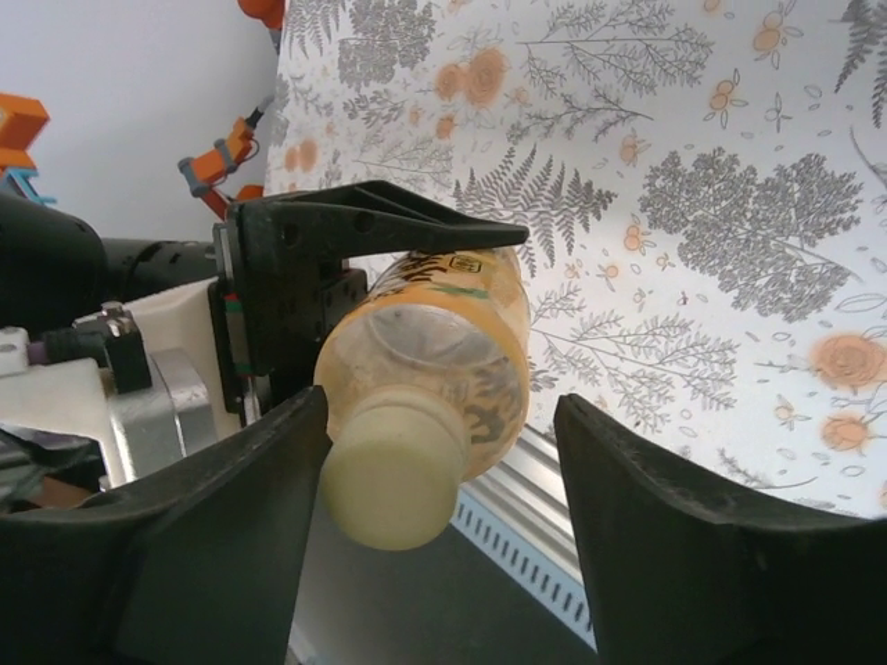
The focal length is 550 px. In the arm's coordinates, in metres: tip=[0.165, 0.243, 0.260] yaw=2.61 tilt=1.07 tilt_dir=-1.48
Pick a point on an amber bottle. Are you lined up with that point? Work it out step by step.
Amber bottle: pixel (458, 333)
Where the gripper would land if lowered vertically: (750, 342)
Offset right in the picture ~ 0.007 m, after correcting for the viewing angle (in raw pixels, the point is left of the landing spot)
Offset up in the picture ~ 0.019 m
Picture right, in the arm's axes = (cos(yaw), sin(yaw)) = (cos(2.61), sin(2.61)) = (-0.862, 0.507)
Picture up, in the arm's axes = (-sin(yaw), cos(yaw)) = (-0.507, -0.862)
Move = offset right * picture right + offset up * picture up = 0.007 * (-0.862, 0.507) + 0.019 * (-0.507, -0.862) = (-0.016, -0.013) m
Target = tip + move = (0.165, 0.243) + (-0.016, -0.013) = (0.149, 0.230) m
Distance to move = sqrt((-0.016)**2 + (-0.013)**2) = 0.021 m
Lined up (within 0.02 m)? 0.021 >= 0.02, so no
